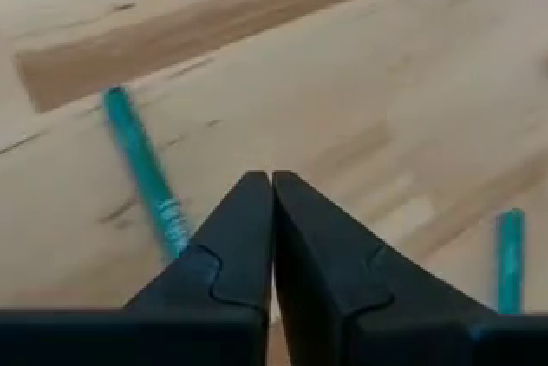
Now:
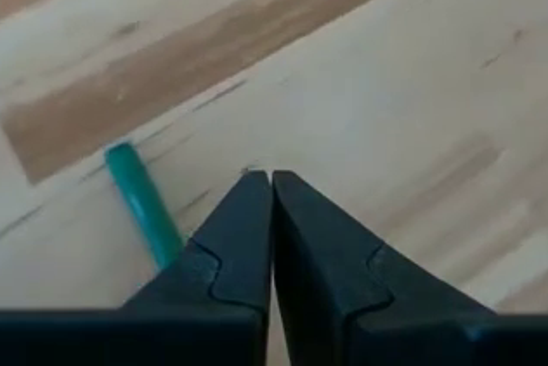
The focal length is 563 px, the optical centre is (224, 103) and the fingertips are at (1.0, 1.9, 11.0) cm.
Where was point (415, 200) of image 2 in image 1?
[334, 164]
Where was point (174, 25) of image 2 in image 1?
[159, 9]
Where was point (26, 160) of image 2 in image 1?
[34, 94]
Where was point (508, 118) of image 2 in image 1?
[400, 114]
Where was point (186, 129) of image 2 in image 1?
[167, 87]
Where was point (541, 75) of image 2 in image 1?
[423, 87]
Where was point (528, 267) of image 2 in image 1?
[409, 222]
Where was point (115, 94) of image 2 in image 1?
[109, 53]
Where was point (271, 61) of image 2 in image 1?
[232, 48]
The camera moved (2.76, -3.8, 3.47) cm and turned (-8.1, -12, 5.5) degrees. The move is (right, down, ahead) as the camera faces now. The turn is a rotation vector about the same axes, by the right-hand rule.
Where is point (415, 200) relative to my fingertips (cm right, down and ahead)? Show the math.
Same point in image 1: (334, 164)
Lens distortion: small
Without the rotation = (334, 164) rotated by (8.1, 12, -5.5) degrees = (465, 68)
Disparity in y = 68 - 200 = -132 px
Pixels from centre = 68 - 103 = -35 px
Depth = (focal length * move down - pixels from centre * move ahead) / disparity = (563 * (-3.8) - (-35) * 3.47) / (-132) = (-2139.4 - (-121.45)) / (-132) = -2017.95 / (-132) = 15.3 cm
Right of the camera = (x - centre x) * depth / focal length = (415 - 224) * 15.3 / 563 = 5.2 cm
Down from the camera = (y - centre y) * depth / focal length = (200 - 103) * 15.3 / 563 = 2.6 cm
From the fingertips = (right, down, depth) - fingertips = (5.2, 2.6, 15.3) - (1.0, 1.9, 11.0) = (4.2, 0.7, 4.3) cm
Between the fingers? no
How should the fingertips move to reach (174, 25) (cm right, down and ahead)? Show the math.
Same point in image 1: (159, 9)
Lens distortion: small
Without the rotation = (159, 9) rotated by (8.1, 12, -5.5) degrees = (264, -74)
Disparity in y = -74 - 25 = -99 px
Pixels from centre = -74 - 103 = -177 px
Depth = (focal length * move down - pixels from centre * move ahead) / disparity = (563 * (-3.8) - (-177) * 3.47) / (-99) = (-2139.4 - (-614.19)) / (-99) = -1525.21 / (-99) = 15.4 cm
Right of the camera = (x - centre x) * depth / focal length = (174 - 224) * 15.4 / 563 = -1.4 cm
Down from the camera = (y - centre y) * depth / focal length = (25 - 103) * 15.4 / 563 = -2.1 cm
From the fingertips = (right, down, depth) - fingertips = (-1.4, -2.1, 15.4) - (1.0, 1.9, 11.0) = (-2.4, -4.0, 4.4) cm
Between the fingers? no
